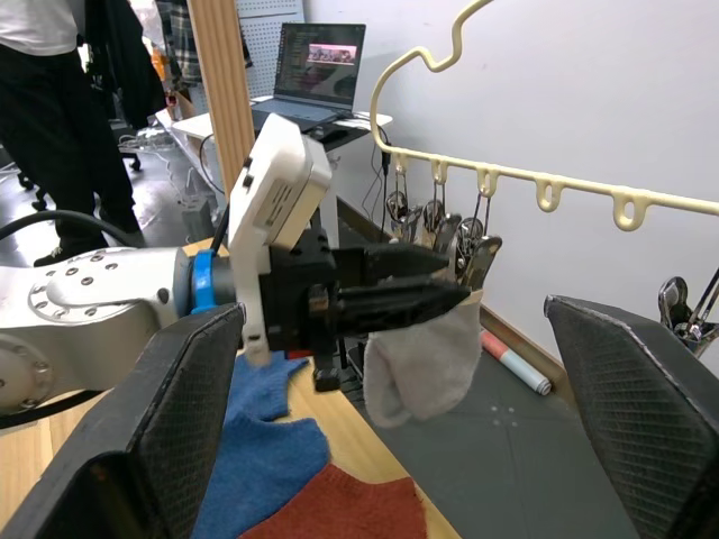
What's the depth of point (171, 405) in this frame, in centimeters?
about 6.6 centimeters
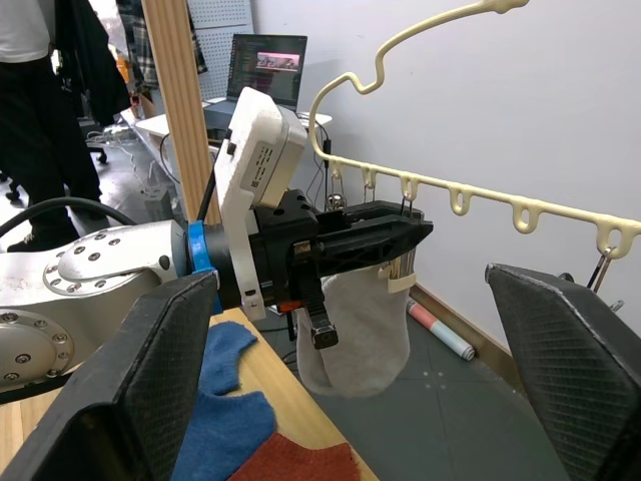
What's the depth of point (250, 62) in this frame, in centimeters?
about 133.0 centimeters
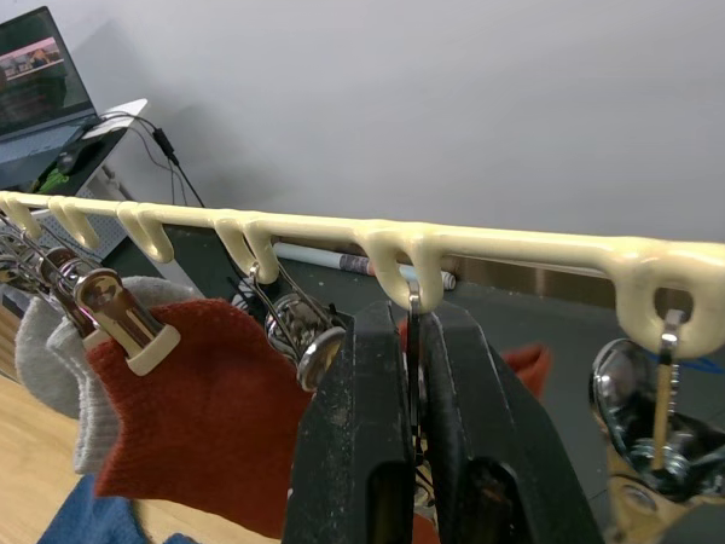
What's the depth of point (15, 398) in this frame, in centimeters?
about 50.2 centimeters
